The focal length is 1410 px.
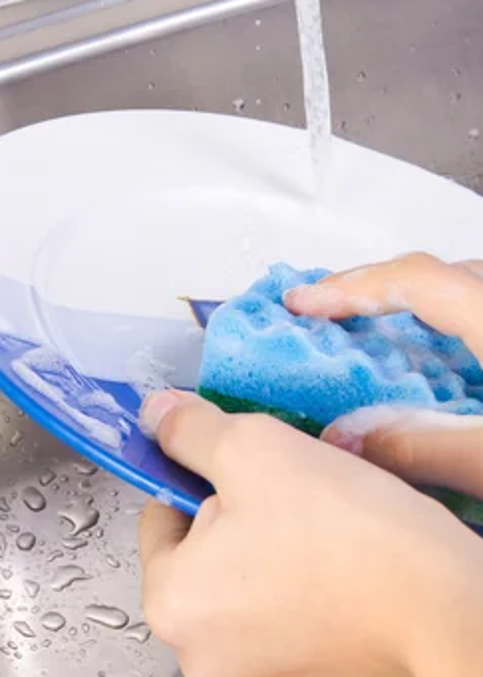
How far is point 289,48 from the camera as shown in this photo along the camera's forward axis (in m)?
0.87

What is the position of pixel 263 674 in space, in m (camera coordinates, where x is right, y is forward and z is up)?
(0.01, 0.52, -0.12)

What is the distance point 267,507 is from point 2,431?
1.25ft

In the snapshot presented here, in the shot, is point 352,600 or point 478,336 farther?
point 478,336

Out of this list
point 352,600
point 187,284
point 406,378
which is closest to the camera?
point 352,600

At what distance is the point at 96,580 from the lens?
0.80 meters

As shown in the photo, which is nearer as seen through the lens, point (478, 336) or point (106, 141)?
point (478, 336)

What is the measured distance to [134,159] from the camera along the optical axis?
789 mm

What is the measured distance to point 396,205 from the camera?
0.78 m

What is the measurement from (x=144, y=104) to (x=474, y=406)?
340 mm

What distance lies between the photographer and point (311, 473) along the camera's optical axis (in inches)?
19.5

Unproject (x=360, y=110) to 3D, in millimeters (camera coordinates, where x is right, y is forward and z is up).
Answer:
(77, 907, 148)

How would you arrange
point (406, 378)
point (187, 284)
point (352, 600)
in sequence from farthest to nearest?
point (187, 284), point (406, 378), point (352, 600)

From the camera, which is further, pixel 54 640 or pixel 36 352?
pixel 54 640

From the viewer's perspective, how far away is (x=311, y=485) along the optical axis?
1.61 ft

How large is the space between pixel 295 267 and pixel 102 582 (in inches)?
8.3

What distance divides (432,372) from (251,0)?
1.04ft

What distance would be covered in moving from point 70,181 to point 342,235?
15cm

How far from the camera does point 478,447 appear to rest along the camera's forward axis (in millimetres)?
593

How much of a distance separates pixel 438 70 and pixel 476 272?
11.5 inches

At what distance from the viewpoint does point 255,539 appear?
1.63 ft

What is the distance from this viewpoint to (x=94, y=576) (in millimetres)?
807

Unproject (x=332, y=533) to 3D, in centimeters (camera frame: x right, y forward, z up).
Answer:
(3, 48, -7)
